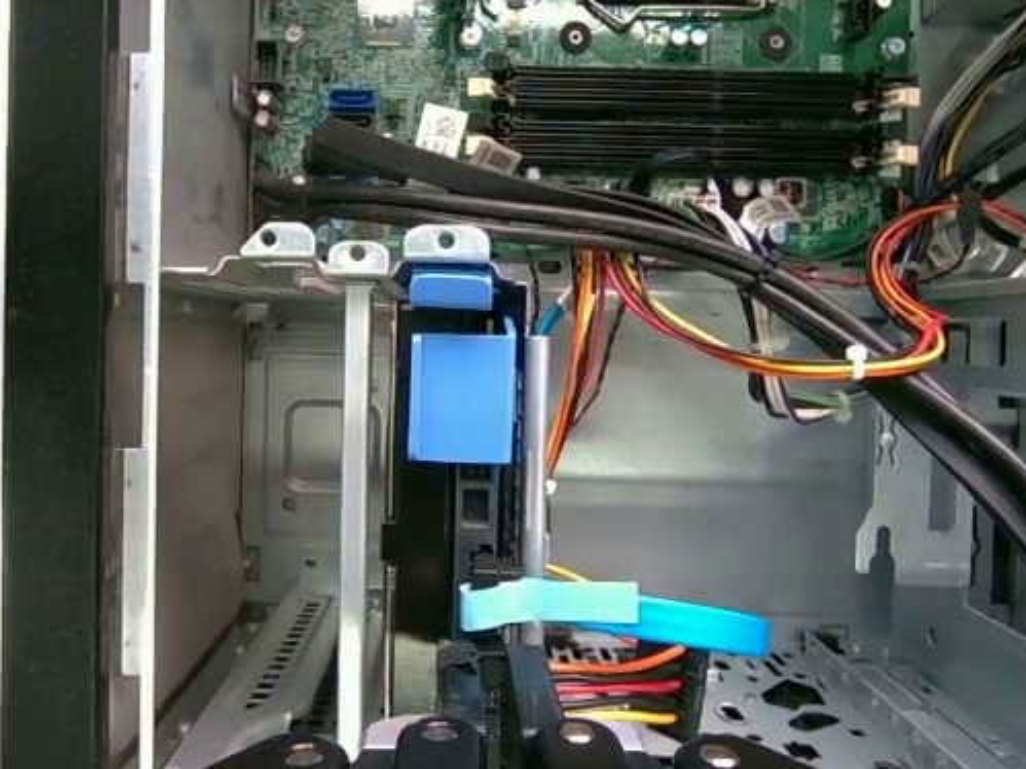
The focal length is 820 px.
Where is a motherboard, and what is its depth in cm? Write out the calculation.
Position in the image: (661, 23)
Edge pixels: (255, 54), (909, 54)
Span in the image = 909 − 255 = 654 px
True span ≈ 24.3 cm
Depth = focal length × true span / span in the image = 820 × 24.3 / 654 = 30.5 cm
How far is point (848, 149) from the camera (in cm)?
29.6
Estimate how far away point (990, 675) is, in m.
0.253
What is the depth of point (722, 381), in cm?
32.1
